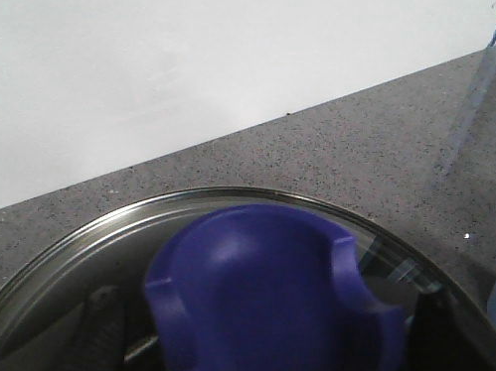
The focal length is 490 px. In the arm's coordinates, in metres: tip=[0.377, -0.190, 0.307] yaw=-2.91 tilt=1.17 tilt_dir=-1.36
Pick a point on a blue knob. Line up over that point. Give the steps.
Blue knob: pixel (272, 324)
Going straight down, the gripper lands at: (269, 333)
Offset right in the image ≈ 0.002 m
Offset up in the image ≈ 0.003 m
Image right, in the arm's axes = (cos(yaw), sin(yaw)) = (cos(-2.91), sin(-2.91)) = (-0.973, -0.230)
Image up, in the arm's axes = (-sin(yaw), cos(yaw)) = (0.230, -0.973)
Move = offset right × image right + offset up × image up = 0.002 × (-0.973, -0.230) + 0.003 × (0.230, -0.973) = (-0.001, -0.003) m
New position = tip + move = (0.377, -0.190) + (-0.001, -0.003) = (0.376, -0.193) m
Distance to move = √((-0.001)² + (-0.003)²) = 0.003 m
Lined up before the move (within 0.02 m)? 0.003 < 0.02, so yes
